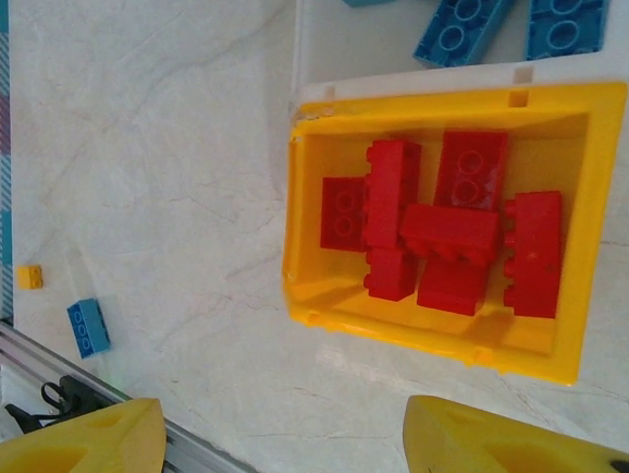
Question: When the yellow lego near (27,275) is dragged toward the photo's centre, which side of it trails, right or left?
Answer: Left

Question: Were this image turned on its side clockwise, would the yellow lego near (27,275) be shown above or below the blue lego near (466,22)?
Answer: Above

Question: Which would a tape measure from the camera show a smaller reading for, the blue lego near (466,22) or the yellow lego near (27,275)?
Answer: The blue lego

